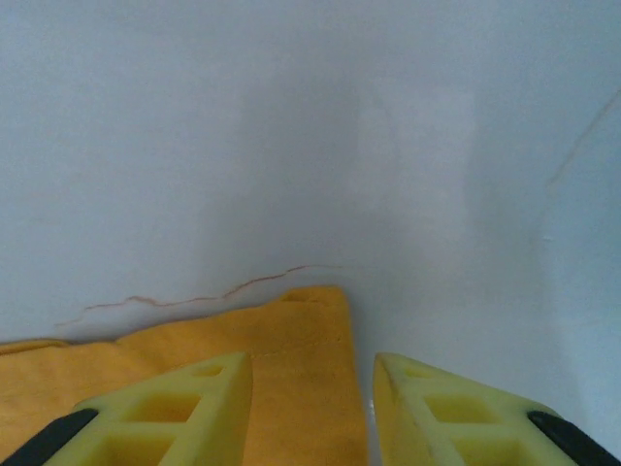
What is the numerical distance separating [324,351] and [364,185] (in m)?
0.047

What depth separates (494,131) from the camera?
9.6 centimetres

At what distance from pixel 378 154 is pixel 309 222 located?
0.025m

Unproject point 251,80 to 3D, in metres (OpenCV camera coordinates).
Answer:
(-0.014, -0.037, 0.092)

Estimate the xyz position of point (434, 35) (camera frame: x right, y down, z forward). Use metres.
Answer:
(0.030, -0.047, 0.090)

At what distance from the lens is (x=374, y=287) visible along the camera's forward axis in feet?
0.352

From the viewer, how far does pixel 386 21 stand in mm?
89

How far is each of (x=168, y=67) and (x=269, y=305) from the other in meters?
0.065

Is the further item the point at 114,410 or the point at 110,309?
the point at 110,309

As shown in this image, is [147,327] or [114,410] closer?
[114,410]

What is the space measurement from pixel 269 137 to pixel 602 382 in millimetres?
126

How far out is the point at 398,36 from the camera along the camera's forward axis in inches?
3.54

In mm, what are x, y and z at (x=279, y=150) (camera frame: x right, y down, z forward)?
(-7, -21, 96)

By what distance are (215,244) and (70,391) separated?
6.2 cm

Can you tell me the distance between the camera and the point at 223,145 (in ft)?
0.313

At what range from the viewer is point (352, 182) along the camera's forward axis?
3.90 inches

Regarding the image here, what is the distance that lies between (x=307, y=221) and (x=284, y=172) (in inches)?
0.56

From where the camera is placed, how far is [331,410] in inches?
4.42

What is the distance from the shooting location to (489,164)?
9.9cm

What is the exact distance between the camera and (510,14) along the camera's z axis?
0.292ft
